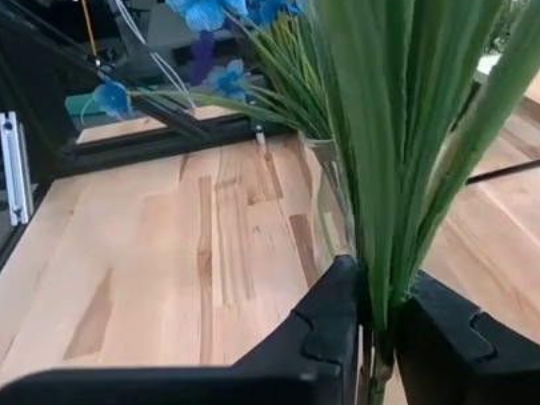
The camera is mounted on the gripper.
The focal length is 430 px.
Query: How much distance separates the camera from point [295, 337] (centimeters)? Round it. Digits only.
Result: 7
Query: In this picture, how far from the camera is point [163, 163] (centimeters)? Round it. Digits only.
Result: 67
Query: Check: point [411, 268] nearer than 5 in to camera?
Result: yes
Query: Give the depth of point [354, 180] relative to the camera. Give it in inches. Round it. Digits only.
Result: 3
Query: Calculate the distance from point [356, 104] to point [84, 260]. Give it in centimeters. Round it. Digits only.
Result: 48
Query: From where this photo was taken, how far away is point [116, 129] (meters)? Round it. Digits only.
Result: 0.76
